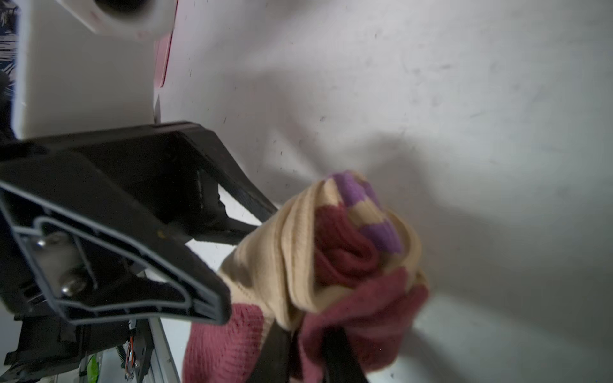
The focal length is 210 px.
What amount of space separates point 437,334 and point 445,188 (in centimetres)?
5.4

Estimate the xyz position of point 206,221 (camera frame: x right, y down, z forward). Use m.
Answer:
(-0.060, 0.019, 0.131)

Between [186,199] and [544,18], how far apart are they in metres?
0.169

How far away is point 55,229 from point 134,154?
38mm

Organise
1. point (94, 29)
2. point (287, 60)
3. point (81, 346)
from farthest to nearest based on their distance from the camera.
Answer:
point (81, 346) → point (287, 60) → point (94, 29)

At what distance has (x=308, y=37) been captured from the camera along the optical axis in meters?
0.137

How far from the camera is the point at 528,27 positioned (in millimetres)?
69

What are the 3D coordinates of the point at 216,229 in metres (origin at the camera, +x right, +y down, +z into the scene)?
(-0.054, 0.023, 0.130)

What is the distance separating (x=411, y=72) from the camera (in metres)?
0.091

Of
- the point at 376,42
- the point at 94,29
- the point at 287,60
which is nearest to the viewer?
the point at 94,29

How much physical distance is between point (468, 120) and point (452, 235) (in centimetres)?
4.0

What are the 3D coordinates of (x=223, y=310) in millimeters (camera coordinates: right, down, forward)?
(-25, 36, 67)

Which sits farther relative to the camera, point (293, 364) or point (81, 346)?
point (81, 346)

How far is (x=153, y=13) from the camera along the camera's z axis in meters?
0.077

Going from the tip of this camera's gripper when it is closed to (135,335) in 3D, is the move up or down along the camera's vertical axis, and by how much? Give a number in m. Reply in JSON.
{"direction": "down", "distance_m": 0.178}

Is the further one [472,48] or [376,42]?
[376,42]

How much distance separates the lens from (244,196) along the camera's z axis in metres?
0.105

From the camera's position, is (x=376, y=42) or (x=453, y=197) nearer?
(x=453, y=197)

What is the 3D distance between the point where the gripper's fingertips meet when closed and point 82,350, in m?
0.434

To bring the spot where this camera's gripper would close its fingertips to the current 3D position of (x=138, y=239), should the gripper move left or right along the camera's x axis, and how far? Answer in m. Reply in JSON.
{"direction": "left", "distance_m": 0.050}

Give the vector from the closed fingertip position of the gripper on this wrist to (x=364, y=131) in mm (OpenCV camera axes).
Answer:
(30, -76, 10)

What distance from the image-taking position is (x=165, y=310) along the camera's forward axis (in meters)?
0.079

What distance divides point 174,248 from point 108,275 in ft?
0.153

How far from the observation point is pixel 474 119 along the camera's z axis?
0.249ft

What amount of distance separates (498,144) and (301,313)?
0.085 metres

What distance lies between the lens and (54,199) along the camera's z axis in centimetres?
6.4

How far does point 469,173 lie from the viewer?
7.6 cm
